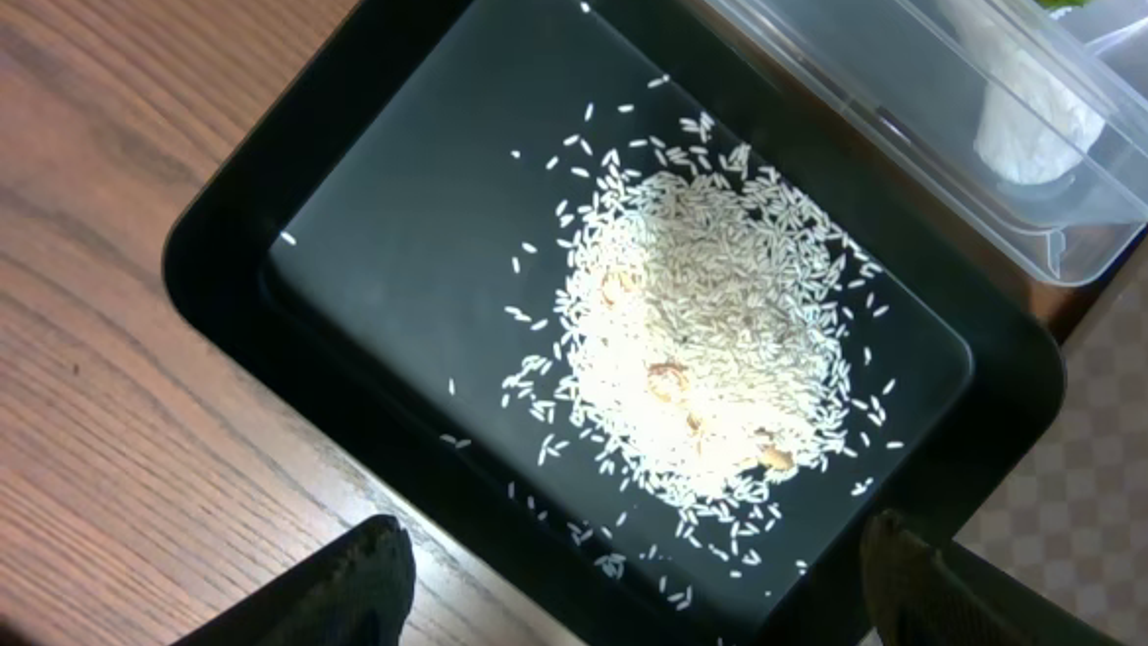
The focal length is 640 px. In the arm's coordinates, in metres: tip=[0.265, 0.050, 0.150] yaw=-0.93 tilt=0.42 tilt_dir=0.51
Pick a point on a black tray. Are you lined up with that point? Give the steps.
Black tray: pixel (356, 313)
Where the gripper would land: (606, 392)
Gap right in the picture ≈ -0.097 m
Gap up in the picture ≈ 0.030 m
Picture right, in the arm's axes = (cos(yaw), sin(yaw)) = (cos(-0.93), sin(-0.93)) = (0.598, -0.802)
Picture up, in the arm's axes = (-sin(yaw), cos(yaw)) = (0.802, 0.598)
Move = gap right × picture right + gap up × picture up = -0.097 × (0.598, -0.802) + 0.030 × (0.802, 0.598) = (-0.034, 0.096) m
Target = tip + move = (0.265, 0.050) + (-0.034, 0.096) = (0.231, 0.146) m
Distance to move = √((-0.034)² + 0.096²) = 0.102 m
Lined up (within 0.02 m)? 0.102 ≥ 0.02, so no
